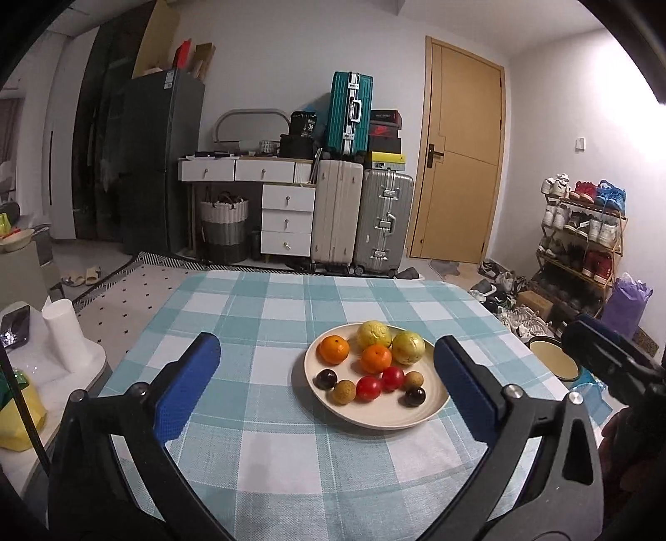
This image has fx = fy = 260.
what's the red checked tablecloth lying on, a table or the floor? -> The checked tablecloth is blue-green and white rather than red, and it's on a table.
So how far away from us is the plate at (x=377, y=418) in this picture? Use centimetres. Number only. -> 30
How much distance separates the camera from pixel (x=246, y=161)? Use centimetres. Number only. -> 180
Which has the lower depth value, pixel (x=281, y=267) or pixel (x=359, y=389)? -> pixel (x=359, y=389)
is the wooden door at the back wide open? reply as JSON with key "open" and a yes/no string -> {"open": "no"}
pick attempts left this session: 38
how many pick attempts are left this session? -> There are 38 pick attempts left this session.
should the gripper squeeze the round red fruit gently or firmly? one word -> Gently
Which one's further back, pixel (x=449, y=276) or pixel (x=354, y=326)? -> pixel (x=449, y=276)
